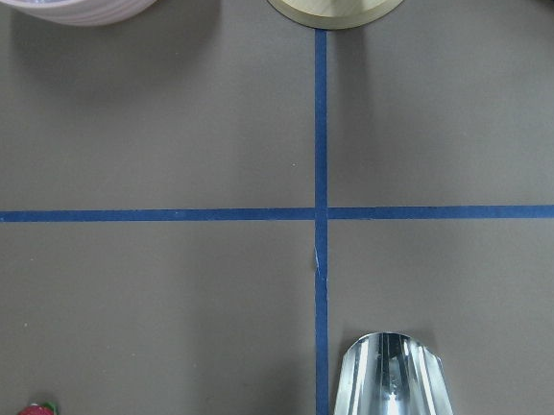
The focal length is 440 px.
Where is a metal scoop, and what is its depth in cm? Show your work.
Location: (392, 393)
Endpoints: (339, 385), (445, 385)
Size in pixels = 445 - 339 = 106 px
Actual size ≈ 7.7 cm
Distance = focal length · actual size / size in pixels = 440 · 7.7 / 106 = 32.0 cm
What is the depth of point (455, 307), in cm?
34.5
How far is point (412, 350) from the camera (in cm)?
33.6
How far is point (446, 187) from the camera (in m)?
0.35
